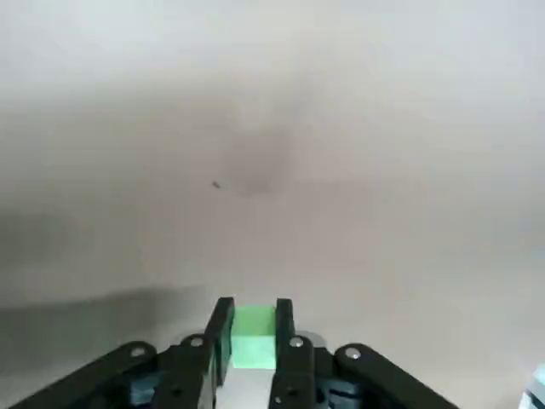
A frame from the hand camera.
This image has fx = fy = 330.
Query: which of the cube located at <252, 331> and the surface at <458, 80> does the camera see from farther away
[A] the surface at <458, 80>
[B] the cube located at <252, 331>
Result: A
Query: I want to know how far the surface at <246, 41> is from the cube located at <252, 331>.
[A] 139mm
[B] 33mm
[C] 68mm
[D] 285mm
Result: A
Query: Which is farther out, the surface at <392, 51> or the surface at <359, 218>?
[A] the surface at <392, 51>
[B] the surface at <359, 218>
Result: B
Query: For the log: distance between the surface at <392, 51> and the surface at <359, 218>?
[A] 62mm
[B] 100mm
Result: B
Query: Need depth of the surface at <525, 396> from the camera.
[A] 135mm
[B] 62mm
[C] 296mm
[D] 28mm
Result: C
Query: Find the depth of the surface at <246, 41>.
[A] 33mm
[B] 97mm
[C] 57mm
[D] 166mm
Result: D
